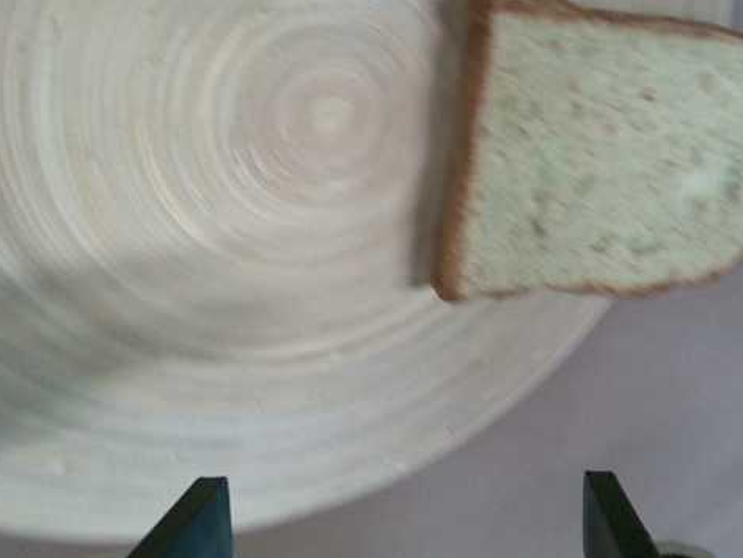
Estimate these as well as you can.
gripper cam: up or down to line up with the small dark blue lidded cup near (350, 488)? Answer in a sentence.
I don't see any small dark blue lidded cup in this image.
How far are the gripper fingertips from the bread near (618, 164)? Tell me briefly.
About 0.139 m.
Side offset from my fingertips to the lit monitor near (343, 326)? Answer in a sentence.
I can't answer that: there isn't a lit monitor in the photo.
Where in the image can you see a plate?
(176, 187)
